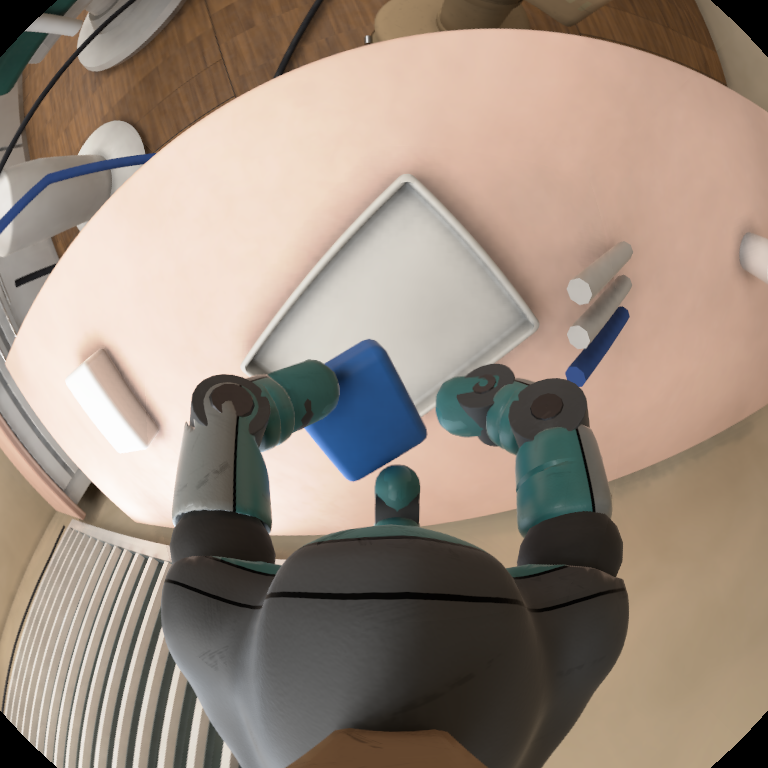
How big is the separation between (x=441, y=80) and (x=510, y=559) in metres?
0.81

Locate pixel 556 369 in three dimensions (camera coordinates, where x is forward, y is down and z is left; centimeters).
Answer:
(37.2, -2.0, -23.8)

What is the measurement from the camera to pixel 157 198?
248 millimetres

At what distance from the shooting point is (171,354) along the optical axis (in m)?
0.38

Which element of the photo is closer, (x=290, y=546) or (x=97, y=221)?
(x=97, y=221)

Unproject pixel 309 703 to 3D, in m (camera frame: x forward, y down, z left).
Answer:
(0.017, 0.032, 0.007)

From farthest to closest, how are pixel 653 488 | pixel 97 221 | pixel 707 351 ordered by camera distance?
1. pixel 653 488
2. pixel 707 351
3. pixel 97 221

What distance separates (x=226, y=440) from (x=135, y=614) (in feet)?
3.79

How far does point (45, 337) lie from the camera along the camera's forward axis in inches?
14.08

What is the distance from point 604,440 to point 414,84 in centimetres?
60.7

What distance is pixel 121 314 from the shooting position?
0.34 m

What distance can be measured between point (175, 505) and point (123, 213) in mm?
439

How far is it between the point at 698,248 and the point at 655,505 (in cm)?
59.2

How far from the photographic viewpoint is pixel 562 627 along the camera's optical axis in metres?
0.03

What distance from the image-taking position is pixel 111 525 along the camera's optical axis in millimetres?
953

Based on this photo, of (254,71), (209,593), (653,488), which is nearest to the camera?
(209,593)

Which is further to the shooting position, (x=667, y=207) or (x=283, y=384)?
(x=667, y=207)

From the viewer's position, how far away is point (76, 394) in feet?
1.19

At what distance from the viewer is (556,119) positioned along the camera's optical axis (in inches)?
7.59

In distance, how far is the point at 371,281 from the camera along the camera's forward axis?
31.2 cm

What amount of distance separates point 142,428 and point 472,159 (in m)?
0.64

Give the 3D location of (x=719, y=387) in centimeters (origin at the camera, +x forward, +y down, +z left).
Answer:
(37.0, 0.8, -73.5)

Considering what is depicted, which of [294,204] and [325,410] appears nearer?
[325,410]
